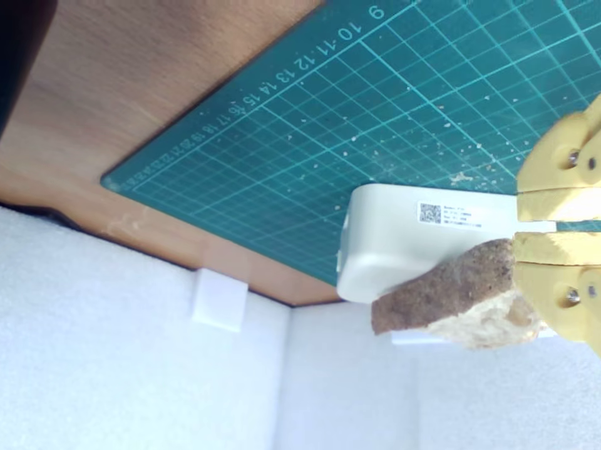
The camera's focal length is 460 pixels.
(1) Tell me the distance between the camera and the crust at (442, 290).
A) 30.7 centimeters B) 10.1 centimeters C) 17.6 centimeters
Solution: A
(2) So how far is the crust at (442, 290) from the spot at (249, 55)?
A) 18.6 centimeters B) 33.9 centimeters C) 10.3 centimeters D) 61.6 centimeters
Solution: A
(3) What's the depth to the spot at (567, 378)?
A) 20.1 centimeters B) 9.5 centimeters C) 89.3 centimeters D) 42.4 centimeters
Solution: D
